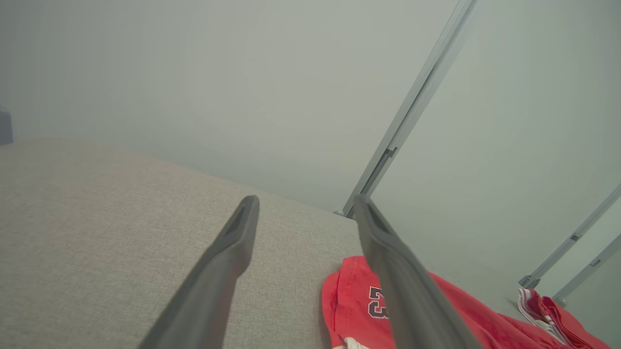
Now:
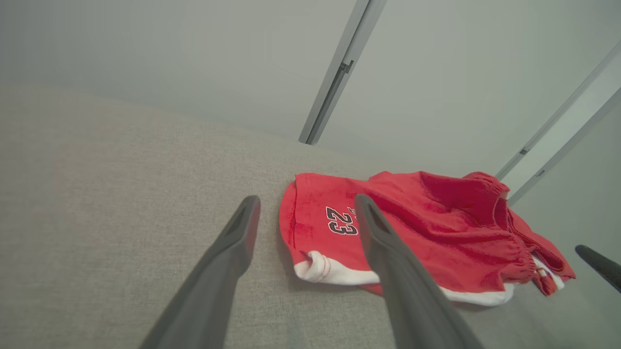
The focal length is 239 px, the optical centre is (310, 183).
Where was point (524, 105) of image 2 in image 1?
[569, 191]
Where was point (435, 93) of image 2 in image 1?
[475, 177]
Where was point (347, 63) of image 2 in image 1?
[391, 149]
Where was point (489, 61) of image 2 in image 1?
[528, 151]
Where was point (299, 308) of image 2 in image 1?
out of view
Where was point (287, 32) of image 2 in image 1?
[343, 125]
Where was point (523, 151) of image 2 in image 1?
[574, 237]
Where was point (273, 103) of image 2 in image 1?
[324, 178]
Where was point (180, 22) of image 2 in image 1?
[261, 116]
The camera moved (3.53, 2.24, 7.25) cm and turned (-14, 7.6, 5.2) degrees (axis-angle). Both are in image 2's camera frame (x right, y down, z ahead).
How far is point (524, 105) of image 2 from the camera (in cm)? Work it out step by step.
Match in image 1: (569, 191)
Lens distortion: too large to triangulate
Depth by eye ≈ 86.5 cm
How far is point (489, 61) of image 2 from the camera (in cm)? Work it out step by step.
Match in image 1: (528, 151)
Lens distortion: too large to triangulate
Depth by eye ≈ 72.5 cm
